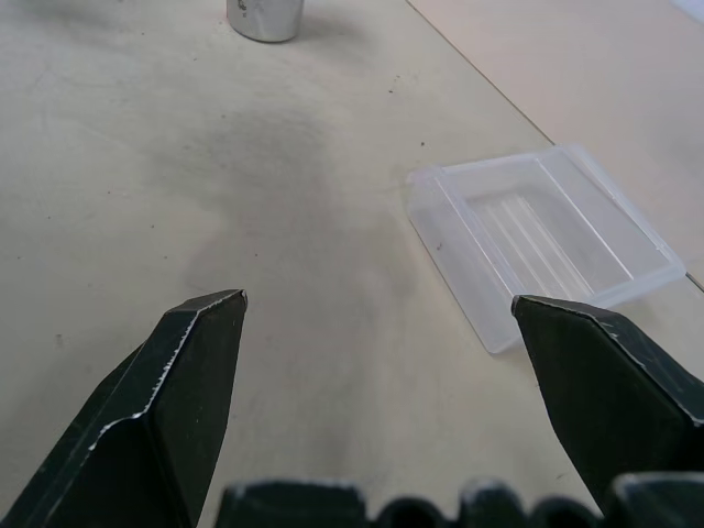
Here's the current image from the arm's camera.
Let me check the distance from point (201, 80) to point (617, 336). Use cm. Tell me briefly.
Between point (201, 80) and point (617, 336), the distance is 26.2 cm.

Let me know the depth of point (319, 327). Use cm. Tell me briefly.
The z-distance from the camera to point (319, 327) is 18.8 cm.

Does point (248, 66) or point (617, 336) sit farther from the camera? Tell me briefly.
Between point (248, 66) and point (617, 336), the greater distance from the camera belongs to point (248, 66).

Does point (201, 80) sit beyond the 40 cm mark from the camera? Yes or no?
No

